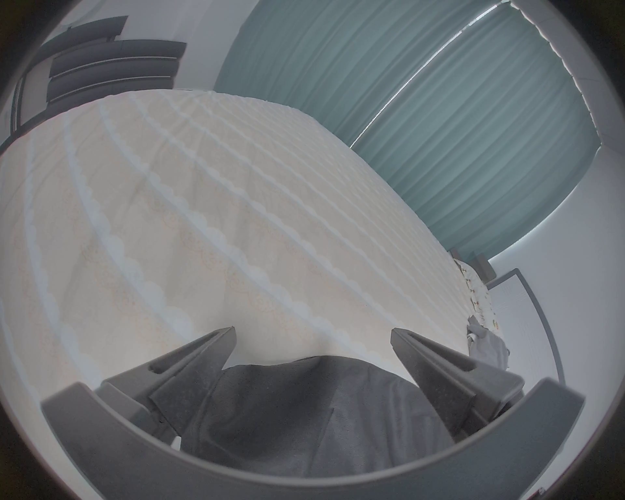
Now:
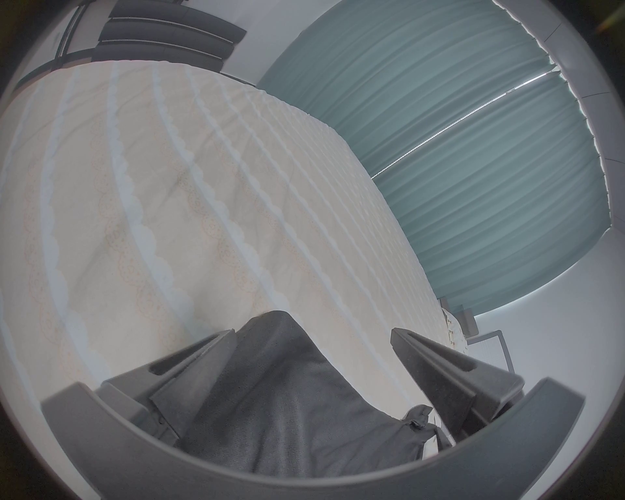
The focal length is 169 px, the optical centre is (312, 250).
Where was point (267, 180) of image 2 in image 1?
[226, 167]
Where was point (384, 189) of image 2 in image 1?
[366, 154]
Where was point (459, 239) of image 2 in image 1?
[454, 186]
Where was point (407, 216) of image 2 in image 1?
[396, 175]
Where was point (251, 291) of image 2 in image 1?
[222, 270]
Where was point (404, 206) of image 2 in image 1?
[390, 166]
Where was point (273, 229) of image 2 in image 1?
[239, 208]
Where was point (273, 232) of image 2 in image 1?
[239, 211]
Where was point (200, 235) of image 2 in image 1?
[163, 229]
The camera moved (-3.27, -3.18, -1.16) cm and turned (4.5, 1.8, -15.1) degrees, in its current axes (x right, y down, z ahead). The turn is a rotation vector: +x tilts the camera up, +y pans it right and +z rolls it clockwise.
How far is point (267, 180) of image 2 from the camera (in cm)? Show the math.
In image 1: (226, 167)
Lens distortion: too large to triangulate
Depth ≈ 23.9 cm
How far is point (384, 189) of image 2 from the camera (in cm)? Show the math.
In image 1: (366, 154)
Lens distortion: too large to triangulate
Depth ≈ 127.4 cm
